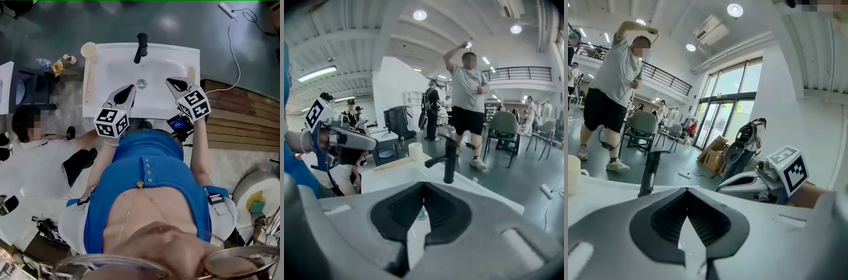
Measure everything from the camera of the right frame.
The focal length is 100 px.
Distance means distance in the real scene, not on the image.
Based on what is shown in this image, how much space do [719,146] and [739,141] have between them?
37.18 inches

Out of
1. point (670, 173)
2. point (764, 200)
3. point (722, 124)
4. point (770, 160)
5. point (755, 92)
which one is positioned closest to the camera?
point (764, 200)

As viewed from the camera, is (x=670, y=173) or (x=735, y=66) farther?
(x=735, y=66)

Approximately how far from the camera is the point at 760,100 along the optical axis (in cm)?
271.7

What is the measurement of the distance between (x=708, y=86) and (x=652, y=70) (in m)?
3.52

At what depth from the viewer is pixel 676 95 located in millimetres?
5668

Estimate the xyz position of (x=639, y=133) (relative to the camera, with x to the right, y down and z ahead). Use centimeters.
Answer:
(-99.8, -8.8, 120.2)

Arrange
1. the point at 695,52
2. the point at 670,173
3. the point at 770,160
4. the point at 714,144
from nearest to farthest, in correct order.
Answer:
the point at 770,160
the point at 670,173
the point at 714,144
the point at 695,52

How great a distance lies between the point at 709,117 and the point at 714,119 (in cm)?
39.5

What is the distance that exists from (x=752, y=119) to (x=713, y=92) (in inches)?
117.14

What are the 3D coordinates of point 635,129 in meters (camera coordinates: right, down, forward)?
(-1.000, -0.150, 1.130)

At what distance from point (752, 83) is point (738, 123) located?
5.463 ft

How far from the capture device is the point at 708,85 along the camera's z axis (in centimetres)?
550.7

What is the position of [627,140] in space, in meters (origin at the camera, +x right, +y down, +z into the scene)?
(-1.914, 0.018, 1.850)

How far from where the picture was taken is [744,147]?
182.9 cm

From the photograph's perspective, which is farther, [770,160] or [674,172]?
[674,172]

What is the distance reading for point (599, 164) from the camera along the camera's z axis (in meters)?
0.74

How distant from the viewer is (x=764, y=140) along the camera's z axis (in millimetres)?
2463

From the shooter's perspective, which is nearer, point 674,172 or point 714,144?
point 674,172

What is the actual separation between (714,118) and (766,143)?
2.57 m

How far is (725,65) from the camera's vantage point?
170.08 inches

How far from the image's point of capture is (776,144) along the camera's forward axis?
7.274 ft

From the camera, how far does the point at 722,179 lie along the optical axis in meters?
2.21
